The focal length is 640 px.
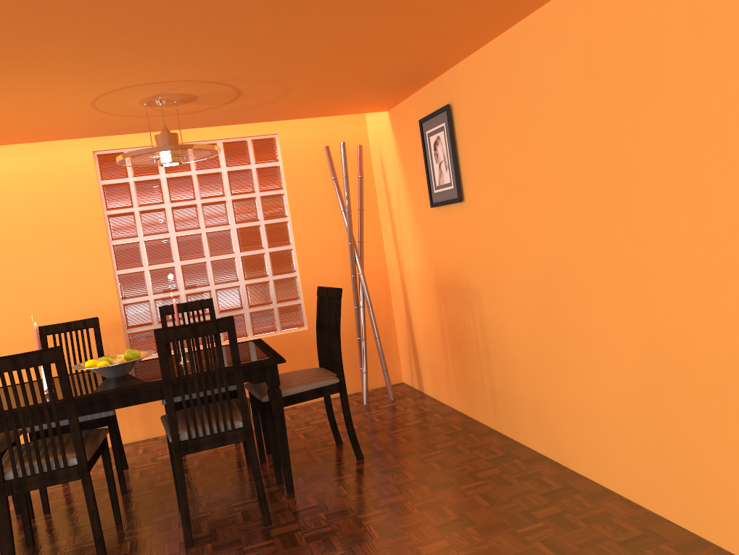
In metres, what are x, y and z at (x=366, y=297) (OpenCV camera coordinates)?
(-0.02, 0.12, 3.89)

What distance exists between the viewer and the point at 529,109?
7.85 ft

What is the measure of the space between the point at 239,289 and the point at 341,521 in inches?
77.2

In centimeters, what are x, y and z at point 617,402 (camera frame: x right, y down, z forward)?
(84, 42, 217)

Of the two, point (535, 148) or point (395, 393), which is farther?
point (395, 393)

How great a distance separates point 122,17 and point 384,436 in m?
2.24

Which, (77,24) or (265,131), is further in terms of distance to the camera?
(265,131)

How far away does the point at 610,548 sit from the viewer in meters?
1.91

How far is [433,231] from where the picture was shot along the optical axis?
3.43 metres

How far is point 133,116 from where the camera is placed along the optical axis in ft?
9.77

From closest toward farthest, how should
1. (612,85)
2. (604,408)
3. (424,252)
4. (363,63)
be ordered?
(612,85), (604,408), (363,63), (424,252)

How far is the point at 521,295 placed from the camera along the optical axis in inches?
105

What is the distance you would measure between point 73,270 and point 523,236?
257 centimetres

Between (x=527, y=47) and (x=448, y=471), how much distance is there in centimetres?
169

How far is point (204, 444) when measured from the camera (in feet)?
7.73

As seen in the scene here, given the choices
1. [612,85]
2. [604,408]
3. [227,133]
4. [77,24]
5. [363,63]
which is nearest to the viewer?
[77,24]

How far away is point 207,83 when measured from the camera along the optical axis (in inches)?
102

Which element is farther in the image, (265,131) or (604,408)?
(265,131)

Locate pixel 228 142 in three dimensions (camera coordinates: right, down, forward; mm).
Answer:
(-867, -827, 3943)

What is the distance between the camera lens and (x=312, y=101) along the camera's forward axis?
3.21 meters

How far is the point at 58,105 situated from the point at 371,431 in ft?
6.90

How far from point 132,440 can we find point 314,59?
8.34 ft

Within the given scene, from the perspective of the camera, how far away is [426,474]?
268 cm
